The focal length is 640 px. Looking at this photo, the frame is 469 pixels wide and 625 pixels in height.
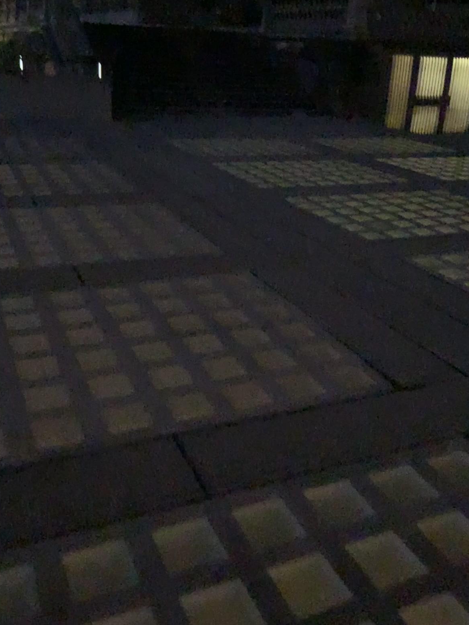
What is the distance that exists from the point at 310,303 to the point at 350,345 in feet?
1.94

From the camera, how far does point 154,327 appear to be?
11.4 feet

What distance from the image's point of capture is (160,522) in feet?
6.88

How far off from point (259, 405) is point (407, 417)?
0.63 meters

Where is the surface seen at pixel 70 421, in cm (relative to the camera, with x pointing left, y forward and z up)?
(66, 261, -43)

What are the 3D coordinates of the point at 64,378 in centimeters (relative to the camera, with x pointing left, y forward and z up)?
(76, 292, -30)

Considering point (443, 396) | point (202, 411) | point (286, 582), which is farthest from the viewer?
point (443, 396)

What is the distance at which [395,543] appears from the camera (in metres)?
2.06

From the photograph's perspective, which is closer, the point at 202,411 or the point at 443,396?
the point at 202,411

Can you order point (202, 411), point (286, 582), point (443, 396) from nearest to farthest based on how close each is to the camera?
point (286, 582), point (202, 411), point (443, 396)

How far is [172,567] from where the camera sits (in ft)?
6.33

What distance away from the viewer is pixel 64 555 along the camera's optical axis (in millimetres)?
1933

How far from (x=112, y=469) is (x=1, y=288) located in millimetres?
1929

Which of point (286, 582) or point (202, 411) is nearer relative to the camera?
point (286, 582)

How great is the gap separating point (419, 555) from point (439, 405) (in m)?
0.96

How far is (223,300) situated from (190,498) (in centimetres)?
183

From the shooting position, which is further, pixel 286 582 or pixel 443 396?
pixel 443 396

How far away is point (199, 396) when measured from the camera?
9.37 ft

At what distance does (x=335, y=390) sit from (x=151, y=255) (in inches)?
81.9

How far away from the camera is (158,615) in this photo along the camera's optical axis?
1760 millimetres

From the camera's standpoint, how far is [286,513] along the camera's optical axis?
7.06 feet

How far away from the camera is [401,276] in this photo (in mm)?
4544

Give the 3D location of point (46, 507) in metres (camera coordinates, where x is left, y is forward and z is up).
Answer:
(0.60, 2.11, -0.63)
